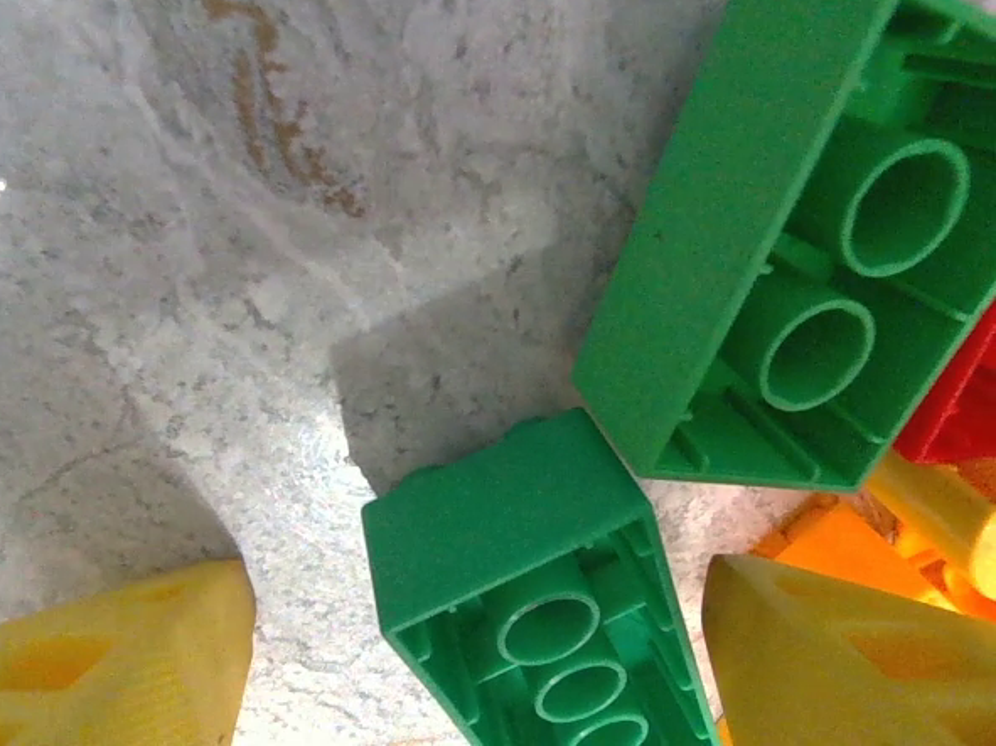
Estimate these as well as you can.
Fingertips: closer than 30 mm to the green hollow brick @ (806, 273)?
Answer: no
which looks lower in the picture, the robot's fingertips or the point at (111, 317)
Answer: the robot's fingertips
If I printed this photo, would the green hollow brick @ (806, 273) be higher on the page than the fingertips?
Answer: yes
